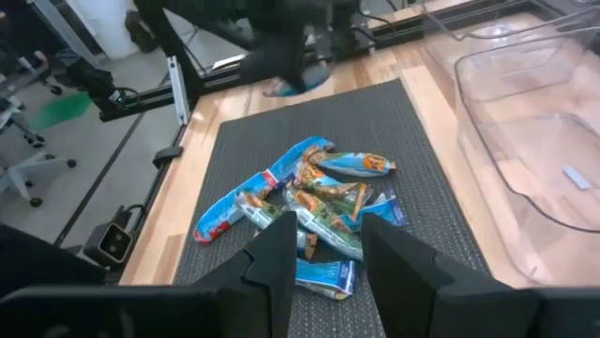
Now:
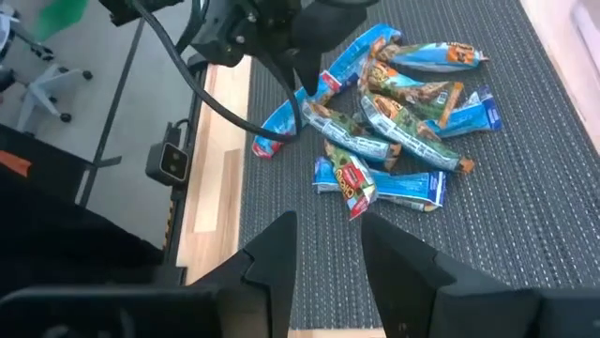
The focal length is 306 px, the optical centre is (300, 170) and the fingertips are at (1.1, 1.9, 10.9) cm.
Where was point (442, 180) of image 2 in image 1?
[353, 269]
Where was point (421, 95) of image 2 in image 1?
[337, 192]
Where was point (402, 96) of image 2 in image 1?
[323, 193]
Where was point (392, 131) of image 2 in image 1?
[310, 223]
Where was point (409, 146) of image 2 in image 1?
[323, 236]
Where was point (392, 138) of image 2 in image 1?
[310, 228]
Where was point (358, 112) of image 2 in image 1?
[286, 205]
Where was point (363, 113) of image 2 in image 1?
[288, 205]
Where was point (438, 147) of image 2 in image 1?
[347, 238]
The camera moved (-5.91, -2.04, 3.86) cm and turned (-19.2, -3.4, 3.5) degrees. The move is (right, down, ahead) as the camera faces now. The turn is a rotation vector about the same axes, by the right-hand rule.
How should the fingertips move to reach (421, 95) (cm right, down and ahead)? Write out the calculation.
Match in image 1: (337, 192)
Lens distortion: small
With the camera's turn undone = (337, 192) rotated by (19.2, 3.4, -3.5) degrees = (355, 84)
Parallax in x = 355 - 421 = -66 px
Pixels from centre = 355 - 300 = 55 px
Depth = (focal length · move right - pixels from centre · move ahead) / parallax = (306 · (-5.91) - 55 · 3.86) / (-66) = (-1808.46 - 212.3) / (-66) = -2020.76 / (-66) = 30.6 cm
Right of the camera = (x - centre x) · depth / focal length = (421 - 300) · 30.6 / 306 = 12.1 cm
Down from the camera = (y - centre y) · depth / focal length = (95 - 170) · 30.6 / 306 = -7.5 cm
Offset = (right, down, depth) - fingertips = (12.1, -7.5, 30.6) - (1.1, 1.9, 10.9) = (11.0, -9.4, 19.7) cm
Between the fingers? no
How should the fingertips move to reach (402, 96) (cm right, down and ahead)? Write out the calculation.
Match in image 1: (323, 193)
Lens distortion: small
With the camera's turn undone = (323, 193) rotated by (19.2, 3.4, -3.5) degrees = (341, 86)
Parallax in x = 341 - 402 = -61 px
Pixels from centre = 341 - 300 = 41 px
Depth = (focal length · move right - pixels from centre · move ahead) / parallax = (306 · (-5.91) - 41 · 3.86) / (-61) = (-1808.46 - 158.26) / (-61) = -1966.72 / (-61) = 32.2 cm
Right of the camera = (x - centre x) · depth / focal length = (402 - 300) · 32.2 / 306 = 10.7 cm
Down from the camera = (y - centre y) · depth / focal length = (96 - 170) · 32.2 / 306 = -7.8 cm
Offset = (right, down, depth) - fingertips = (10.7, -7.8, 32.2) - (1.1, 1.9, 10.9) = (9.6, -9.7, 21.3) cm
Between the fingers? no
